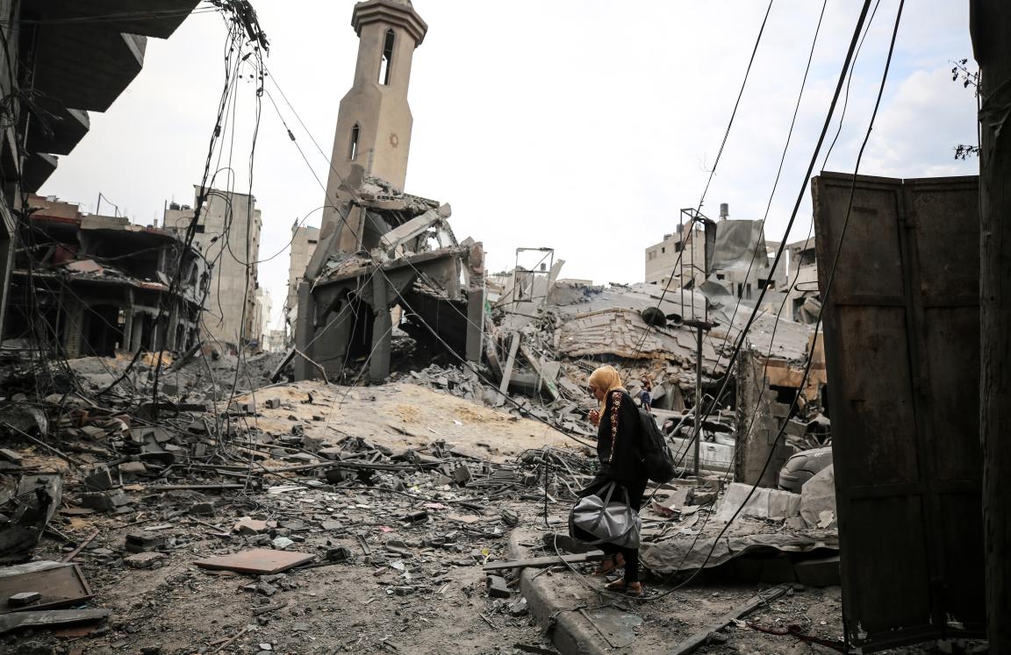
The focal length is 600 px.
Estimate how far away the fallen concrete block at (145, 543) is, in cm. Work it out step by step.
Opposite edges: (124, 542), (165, 542)
Physical span ~ 34.5 cm
Span in pixels = 165 - 124 = 41 px
Depth = focal length * physical span / span in pixels = 600 * 34.5 / 41 = 504.9 cm
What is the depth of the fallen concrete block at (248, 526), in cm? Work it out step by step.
Opposite edges: (234, 522), (268, 529)
Physical span ~ 32.9 cm
Span in pixels = sqrt((268 - 234)**2 + (529 - 522)**2) = 35 px
Depth = focal length * physical span / span in pixels = 600 * 32.9 / 35 = 564.0 cm
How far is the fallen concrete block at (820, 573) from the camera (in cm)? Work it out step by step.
Opposite edges: (795, 575), (839, 569)
Physical span ~ 29.3 cm
Span in pixels = sqrt((839 - 795)**2 + (575 - 569)**2) = 44 px
Depth = focal length * physical span / span in pixels = 600 * 29.3 / 44 = 399.5 cm
